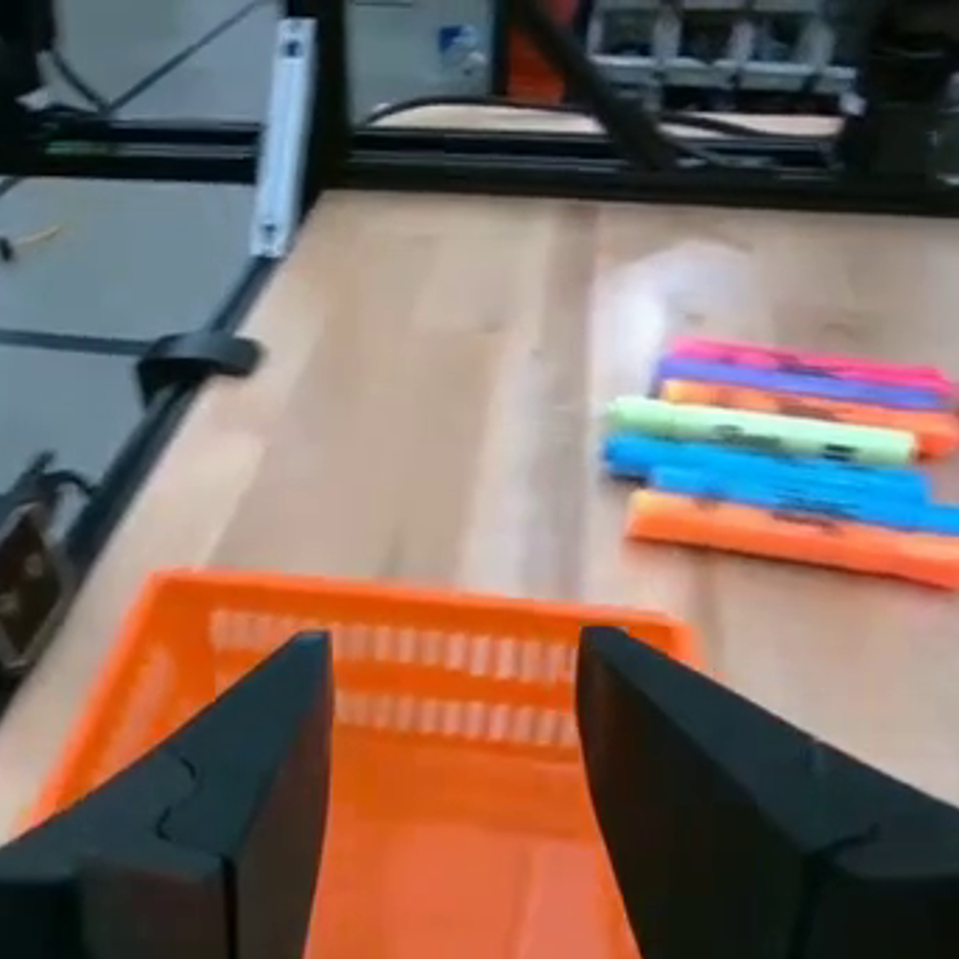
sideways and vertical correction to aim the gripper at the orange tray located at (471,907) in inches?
Right: 0.7 in and down: 5.1 in.
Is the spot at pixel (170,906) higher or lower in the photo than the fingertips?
Lower.
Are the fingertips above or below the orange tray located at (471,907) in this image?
Above.
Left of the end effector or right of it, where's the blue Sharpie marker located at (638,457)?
Right.
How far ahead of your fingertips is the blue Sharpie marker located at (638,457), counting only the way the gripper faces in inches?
About 10.0 in.
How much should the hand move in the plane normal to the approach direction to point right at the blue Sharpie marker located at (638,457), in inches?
Right: 4.0 in and down: 2.1 in.
